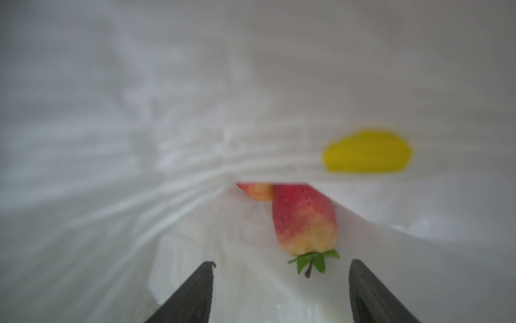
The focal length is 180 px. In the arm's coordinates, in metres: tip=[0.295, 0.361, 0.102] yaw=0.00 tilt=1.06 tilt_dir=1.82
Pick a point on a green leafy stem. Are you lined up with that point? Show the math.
Green leafy stem: at (309, 260)
Spot straight below the gripper: (306, 274)
Error right in the picture ~ 0.004 m
Error up in the picture ~ 0.010 m
Picture right, in the arm's axes = (cos(yaw), sin(yaw)) = (cos(0.00), sin(0.00)) = (1.000, 0.000)
Picture up, in the arm's axes = (-sin(yaw), cos(yaw)) = (0.000, 1.000)
Move = error right * picture right + error up * picture up = 0.004 * (1.000, 0.000) + 0.010 * (0.000, 1.000) = (0.004, 0.010) m
Goal = tip + move = (0.295, 0.361) + (0.004, 0.010) = (0.299, 0.371) m
Length of the move = sqrt(0.004**2 + 0.010**2) = 0.011 m
Lined up (within 0.02 m)? 0.011 < 0.02, so yes
